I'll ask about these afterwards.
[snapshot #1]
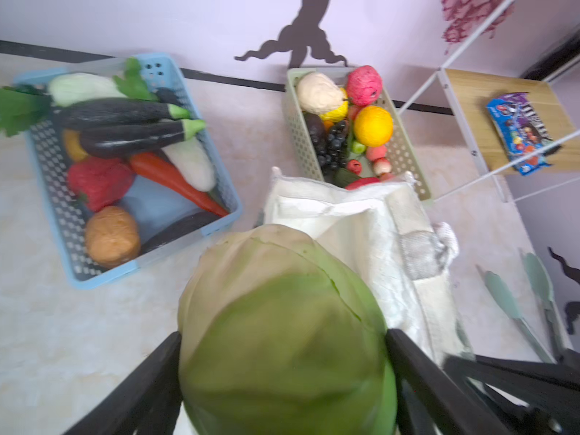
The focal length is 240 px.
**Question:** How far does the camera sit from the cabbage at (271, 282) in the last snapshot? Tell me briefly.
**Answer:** 7.9 cm.

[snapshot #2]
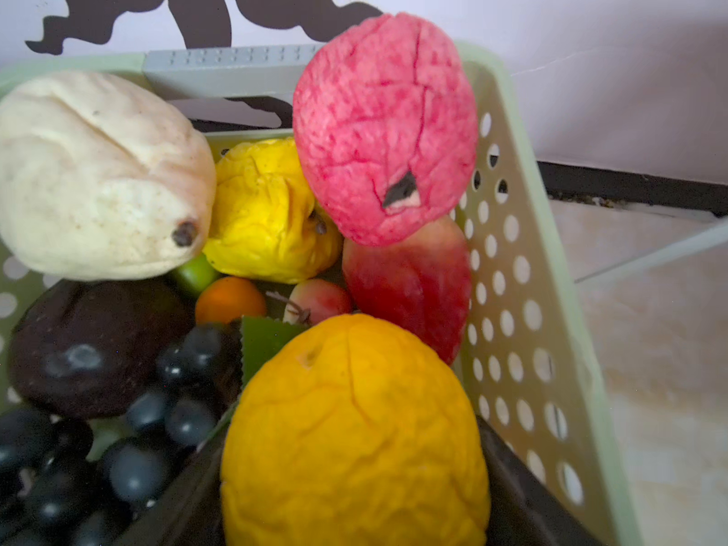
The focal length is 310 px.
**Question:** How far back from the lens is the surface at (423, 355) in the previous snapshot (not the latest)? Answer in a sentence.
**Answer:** It's 8.0 cm away.

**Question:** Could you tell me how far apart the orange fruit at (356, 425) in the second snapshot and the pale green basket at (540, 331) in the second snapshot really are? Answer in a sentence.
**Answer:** It comes to 7.0 cm.

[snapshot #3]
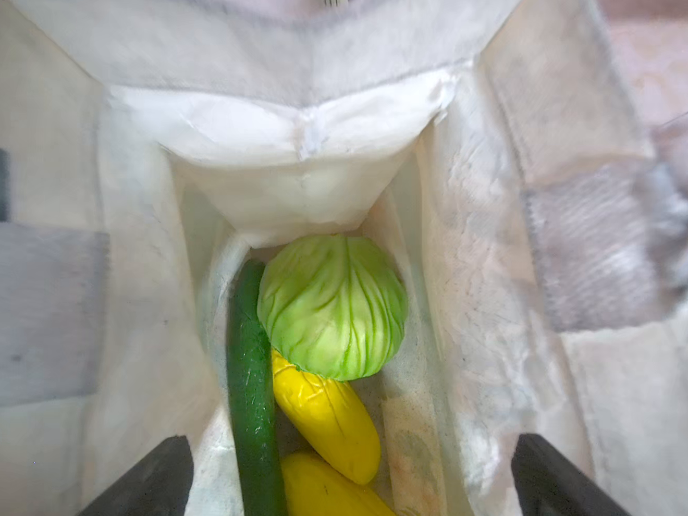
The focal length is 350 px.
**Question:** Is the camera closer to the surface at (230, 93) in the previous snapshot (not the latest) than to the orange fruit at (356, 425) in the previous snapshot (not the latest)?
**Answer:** No

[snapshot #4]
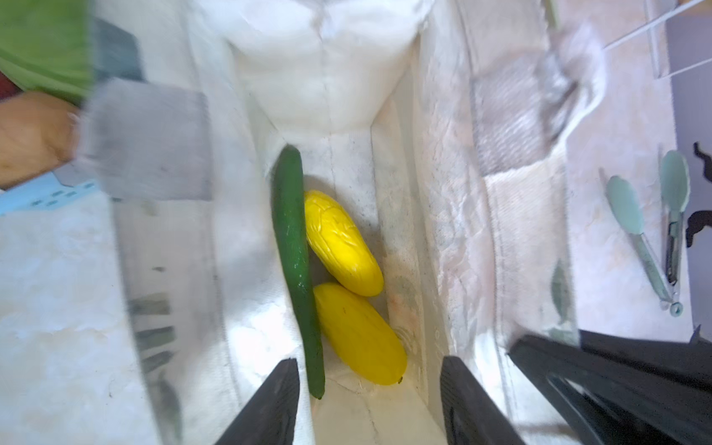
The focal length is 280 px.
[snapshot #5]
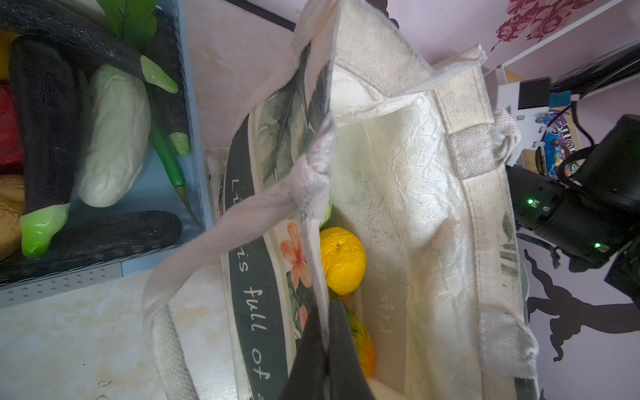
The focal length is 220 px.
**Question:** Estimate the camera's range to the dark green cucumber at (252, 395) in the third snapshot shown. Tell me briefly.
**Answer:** Maybe 23.9 cm.

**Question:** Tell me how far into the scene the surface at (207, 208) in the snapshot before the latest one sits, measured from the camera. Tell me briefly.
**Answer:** Roughly 10.9 cm from the viewpoint.

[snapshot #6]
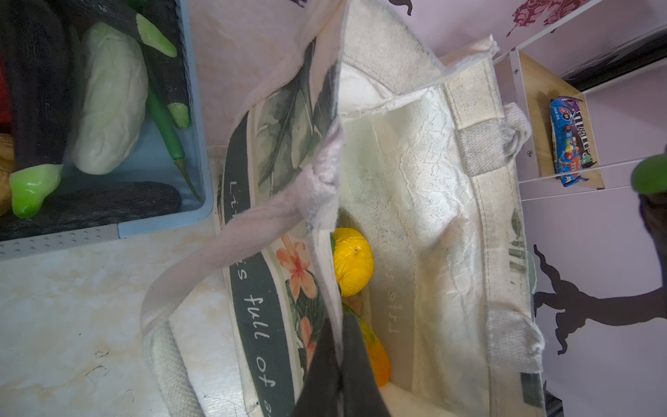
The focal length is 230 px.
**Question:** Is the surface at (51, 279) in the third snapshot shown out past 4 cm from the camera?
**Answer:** Yes

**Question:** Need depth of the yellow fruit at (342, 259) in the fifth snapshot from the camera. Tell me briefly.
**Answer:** Somewhere near 25.1 cm.

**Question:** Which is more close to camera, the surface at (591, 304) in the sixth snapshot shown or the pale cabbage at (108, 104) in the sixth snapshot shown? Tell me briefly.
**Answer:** The pale cabbage at (108, 104) in the sixth snapshot shown.

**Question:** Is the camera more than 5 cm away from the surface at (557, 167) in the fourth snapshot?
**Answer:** Yes

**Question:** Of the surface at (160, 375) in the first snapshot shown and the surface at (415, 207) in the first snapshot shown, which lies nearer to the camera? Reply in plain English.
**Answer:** The surface at (160, 375) in the first snapshot shown, it seems.

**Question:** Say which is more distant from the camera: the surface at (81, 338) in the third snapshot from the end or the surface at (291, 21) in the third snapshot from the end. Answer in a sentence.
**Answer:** It's the surface at (81, 338) in the third snapshot from the end.

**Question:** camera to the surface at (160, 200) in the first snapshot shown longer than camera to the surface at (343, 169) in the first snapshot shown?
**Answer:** No

